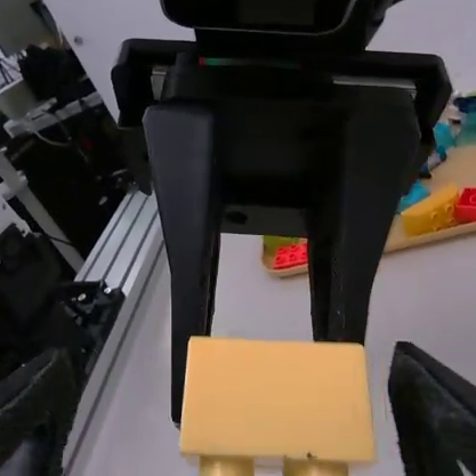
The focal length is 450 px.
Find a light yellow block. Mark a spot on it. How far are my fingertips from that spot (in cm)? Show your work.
Where the fingertips would meet: pixel (231, 371), depth ≈ 9.5 cm
Light yellow block: pixel (266, 401), depth ≈ 7.7 cm
Forward = object depth − fingertip depth = 7.7 − 9.5 = -1.8 cm
Right of the fingertips ≈ 0.6 cm
Down from the fingertips ≈ -0.1 cm
Straight-line distance = √(forward² + right² + down²) = √((-1.8)² + 0.6² + (-0.1)²) = 1.9 cm
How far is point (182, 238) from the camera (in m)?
0.110
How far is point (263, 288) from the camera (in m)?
0.508
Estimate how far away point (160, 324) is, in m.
0.535
